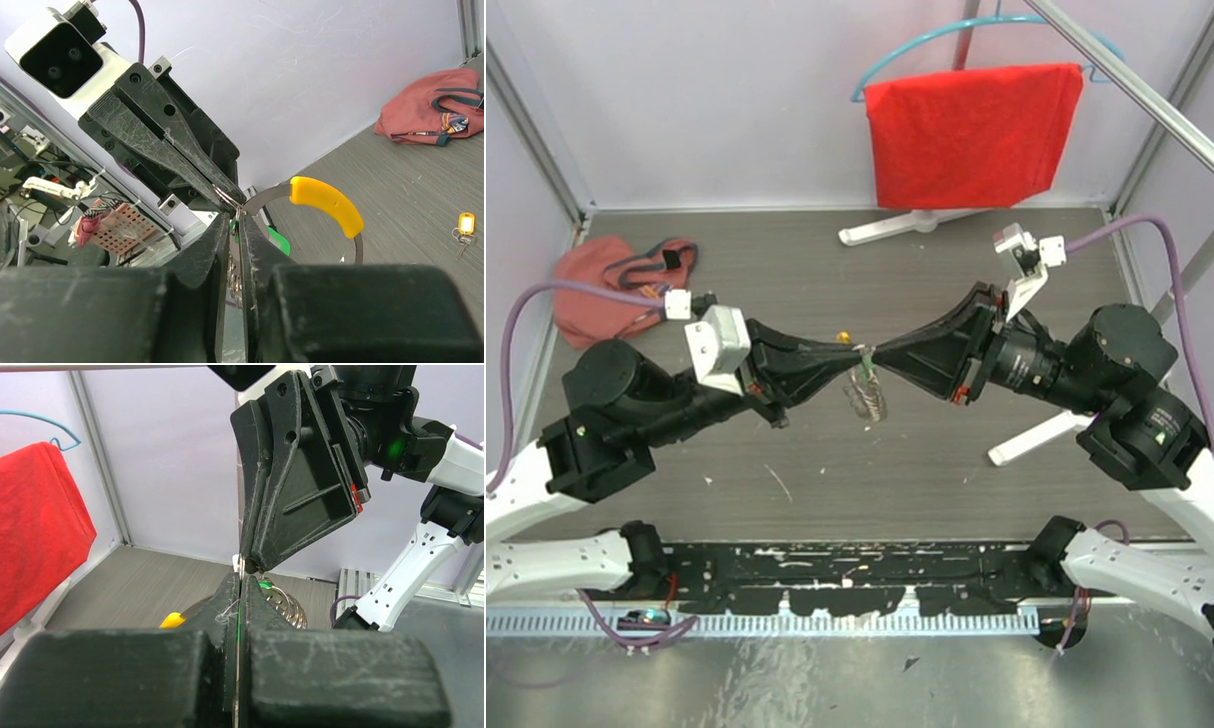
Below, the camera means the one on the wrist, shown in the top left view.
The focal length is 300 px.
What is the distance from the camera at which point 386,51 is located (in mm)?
778

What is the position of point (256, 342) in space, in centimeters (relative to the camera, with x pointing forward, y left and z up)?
(6.7, -0.4, -3.6)

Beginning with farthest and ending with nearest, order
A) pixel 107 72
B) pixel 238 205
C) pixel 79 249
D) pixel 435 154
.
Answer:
pixel 79 249 → pixel 435 154 → pixel 107 72 → pixel 238 205

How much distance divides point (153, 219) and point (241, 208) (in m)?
0.785

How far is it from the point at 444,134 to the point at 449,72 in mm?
210

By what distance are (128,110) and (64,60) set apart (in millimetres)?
54

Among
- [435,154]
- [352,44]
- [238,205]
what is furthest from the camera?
[352,44]

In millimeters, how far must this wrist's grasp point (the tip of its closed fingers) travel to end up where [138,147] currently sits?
84

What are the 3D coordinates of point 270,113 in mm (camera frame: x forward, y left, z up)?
(813, -89, 194)

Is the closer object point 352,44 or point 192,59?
point 192,59

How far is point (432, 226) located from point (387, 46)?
495mm

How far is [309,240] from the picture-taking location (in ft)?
2.240

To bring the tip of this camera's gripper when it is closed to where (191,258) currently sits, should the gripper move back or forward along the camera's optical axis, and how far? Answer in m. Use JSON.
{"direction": "back", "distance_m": 0.062}

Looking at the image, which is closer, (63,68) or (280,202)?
(63,68)

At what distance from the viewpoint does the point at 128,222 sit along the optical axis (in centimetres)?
96.2

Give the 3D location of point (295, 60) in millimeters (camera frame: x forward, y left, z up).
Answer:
(748, -145, 315)

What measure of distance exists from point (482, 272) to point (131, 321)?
0.594 metres

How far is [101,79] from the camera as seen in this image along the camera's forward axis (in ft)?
0.689

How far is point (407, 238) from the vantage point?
559 mm

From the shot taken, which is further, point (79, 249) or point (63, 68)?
point (79, 249)

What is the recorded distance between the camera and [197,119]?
0.739 feet

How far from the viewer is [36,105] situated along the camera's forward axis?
2.208 feet

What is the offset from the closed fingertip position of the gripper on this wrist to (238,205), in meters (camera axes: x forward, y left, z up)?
(0.013, -0.003, 0.007)

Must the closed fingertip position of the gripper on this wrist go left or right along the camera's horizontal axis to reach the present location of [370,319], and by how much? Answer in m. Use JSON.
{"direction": "right", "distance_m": 0.016}

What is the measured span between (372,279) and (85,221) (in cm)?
105.9

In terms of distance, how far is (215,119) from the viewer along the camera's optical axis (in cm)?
79.2

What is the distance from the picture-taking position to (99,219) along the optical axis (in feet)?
3.073
